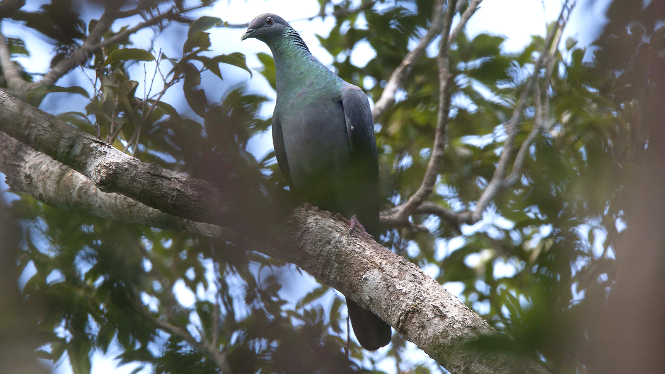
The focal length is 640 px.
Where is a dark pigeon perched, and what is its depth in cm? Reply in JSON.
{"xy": [324, 144], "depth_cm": 69.3}
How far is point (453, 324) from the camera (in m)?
0.427
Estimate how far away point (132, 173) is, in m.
0.471
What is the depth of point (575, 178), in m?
0.345
